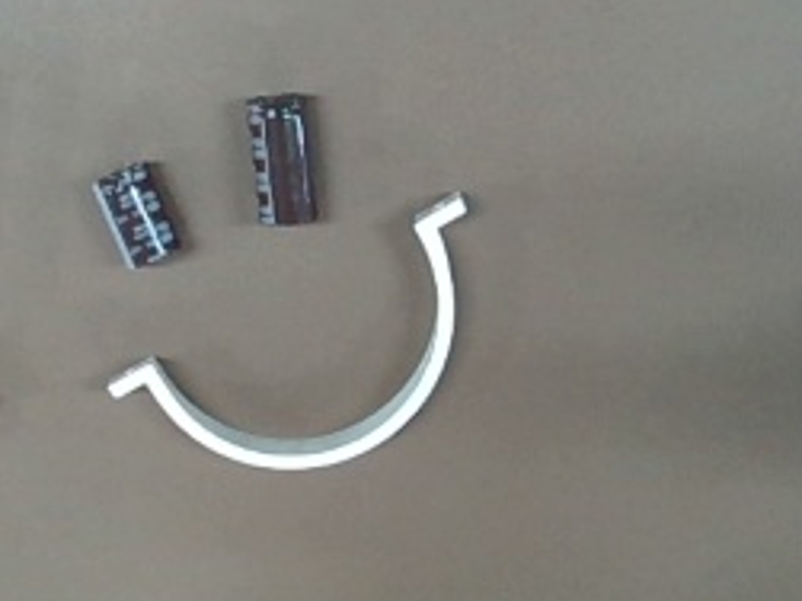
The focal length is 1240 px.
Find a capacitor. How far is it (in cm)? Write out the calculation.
Location: (279, 119)
Edge pixels: (276, 98), (287, 225)
Size in the image = √((287 − 276)² + (225 − 98)²) = 127 px
Real size ≈ 6.1 cm
Distance = focal length × real size ÷ size in the image = 1240 × 6.1 ÷ 127 = 59.6 cm
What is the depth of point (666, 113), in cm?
60.7
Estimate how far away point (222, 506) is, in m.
0.653
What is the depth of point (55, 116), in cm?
61.5
